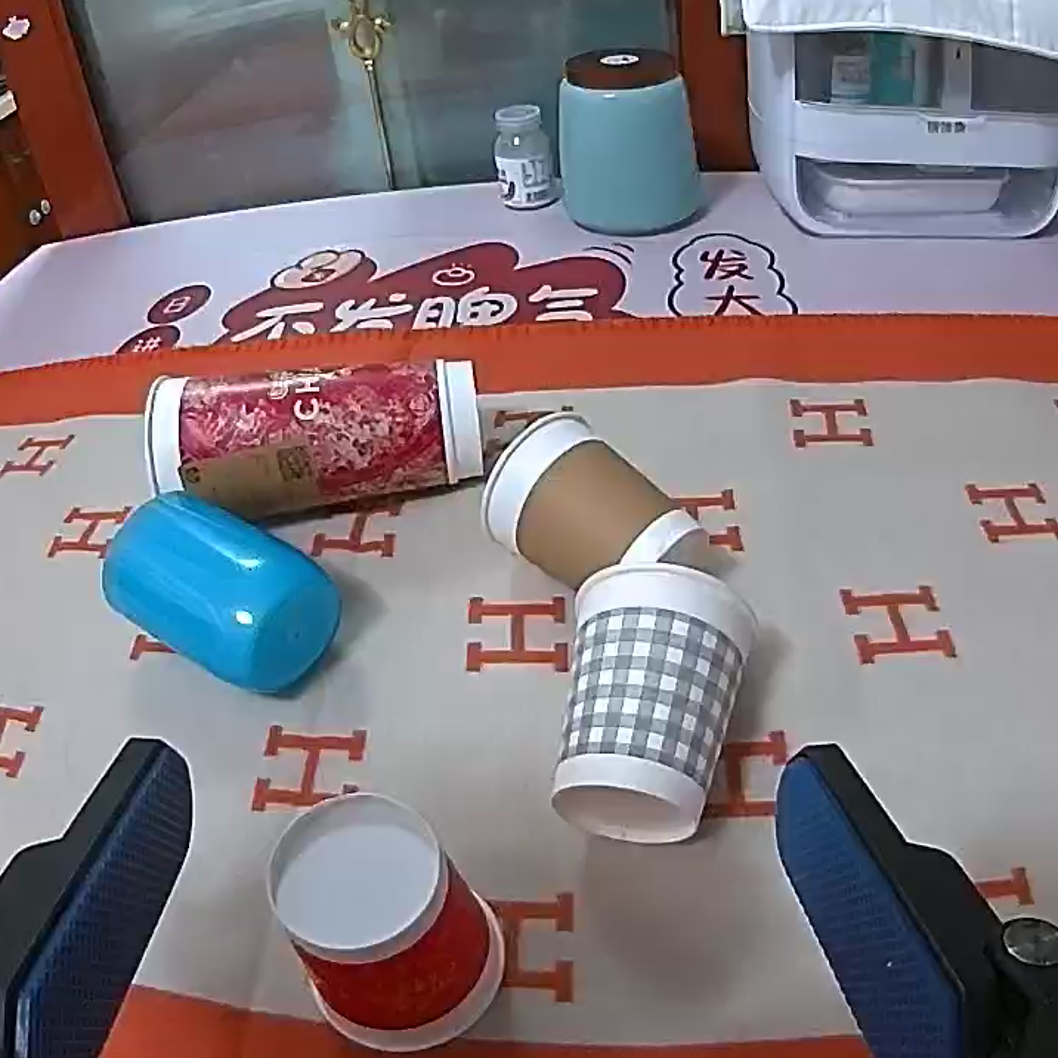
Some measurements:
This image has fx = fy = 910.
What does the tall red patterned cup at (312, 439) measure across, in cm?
Probably around 7.3 cm.
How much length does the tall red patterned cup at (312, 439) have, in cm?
Approximately 17.1 cm.
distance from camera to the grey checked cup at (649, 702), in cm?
Estimated at 30.7 cm.
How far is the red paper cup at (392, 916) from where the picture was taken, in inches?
9.6 in.
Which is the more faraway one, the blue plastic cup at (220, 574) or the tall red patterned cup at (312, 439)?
The tall red patterned cup is further away.
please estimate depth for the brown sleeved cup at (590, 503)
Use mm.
Depth: 389 mm.
